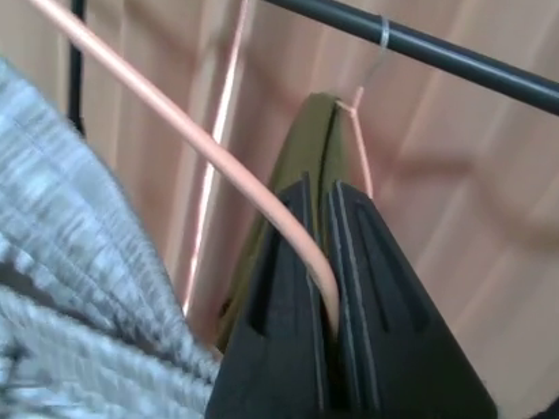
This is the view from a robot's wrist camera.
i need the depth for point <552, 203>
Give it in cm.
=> 53.8 cm
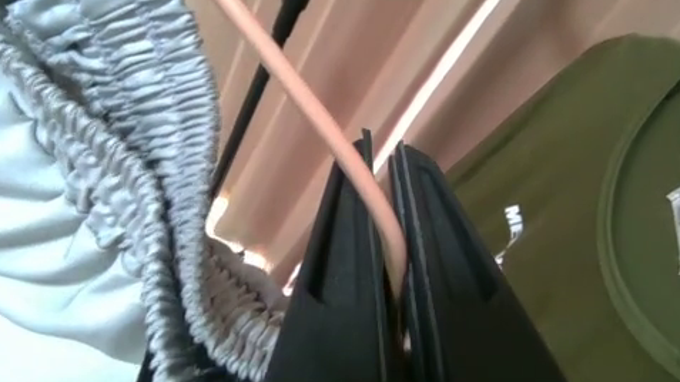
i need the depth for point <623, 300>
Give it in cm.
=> 31.6 cm
